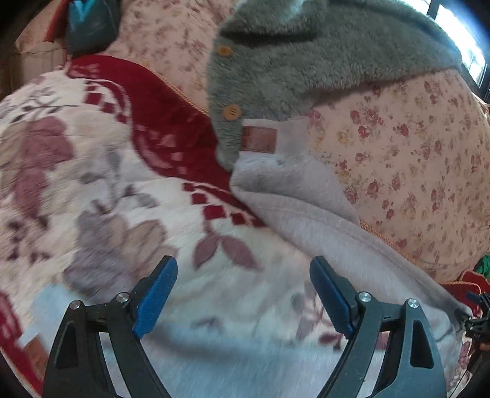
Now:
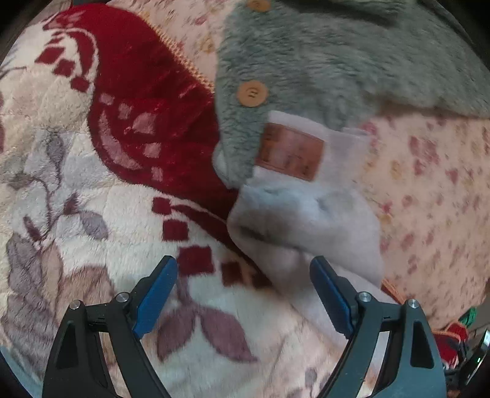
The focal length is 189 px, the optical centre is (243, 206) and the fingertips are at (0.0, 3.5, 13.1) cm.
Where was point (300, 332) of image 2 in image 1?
[294, 254]
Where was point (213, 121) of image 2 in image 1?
[212, 133]
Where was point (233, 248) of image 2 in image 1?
[236, 204]
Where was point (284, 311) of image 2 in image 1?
[278, 241]
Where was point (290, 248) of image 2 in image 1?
[269, 192]
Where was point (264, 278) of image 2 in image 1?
[260, 221]
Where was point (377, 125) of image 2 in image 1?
[320, 111]
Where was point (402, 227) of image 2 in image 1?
[363, 178]
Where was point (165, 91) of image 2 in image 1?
[178, 119]
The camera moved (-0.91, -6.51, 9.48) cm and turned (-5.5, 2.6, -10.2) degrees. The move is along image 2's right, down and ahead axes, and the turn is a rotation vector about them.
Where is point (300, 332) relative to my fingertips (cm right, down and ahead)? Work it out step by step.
In image 1: (294, 254)
Lens distortion: too large to triangulate
Depth: about 13.6 cm
Right of the camera: about 5.2 cm
Down from the camera: about 11.4 cm
Offset = (right, down, depth) - fingertips = (5.2, 11.4, 13.6) - (0.0, 3.5, 13.1) = (5.2, 7.9, 0.5) cm
If I closed now, would that point be between the fingertips? no
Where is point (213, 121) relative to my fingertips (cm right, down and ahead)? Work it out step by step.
In image 1: (212, 133)
Lens distortion: small
With the camera's turn undone = (212, 133) rotated by (5.5, -2.6, 10.2) degrees = (217, 105)
Disparity in y = 105 - 121 = -16 px
Pixels from centre = 105 - 206 = -101 px
Depth = (focal length * move down - pixels from centre * move ahead) / disparity = (189 * (-6.51) - (-101) * 9.48) / (-16) = (-1230.39 - (-957.48)) / (-16) = -272.91 / (-16) = 17.1 cm
Right of the camera: about -2.9 cm
Down from the camera: about -8.4 cm
Offset = (right, down, depth) - fingertips = (-2.9, -8.4, 17.1) - (0.0, 3.5, 13.1) = (-2.9, -11.9, 4.0) cm
If I closed now, would that point be between the fingertips? no
